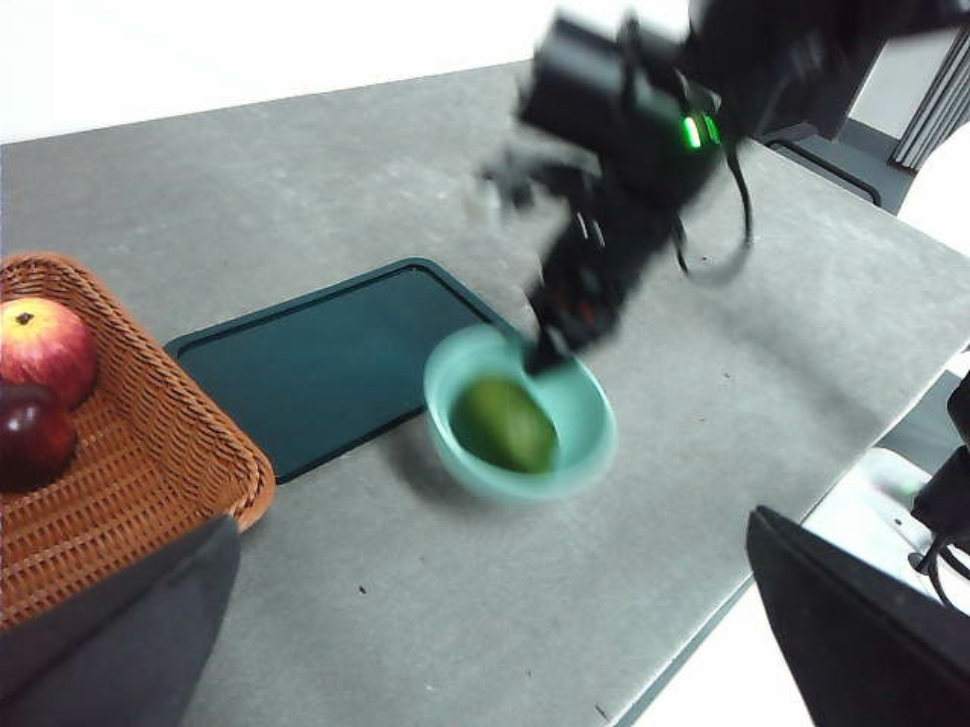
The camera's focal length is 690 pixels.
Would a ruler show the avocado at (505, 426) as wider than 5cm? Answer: yes
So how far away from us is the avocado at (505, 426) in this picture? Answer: approximately 45.8cm
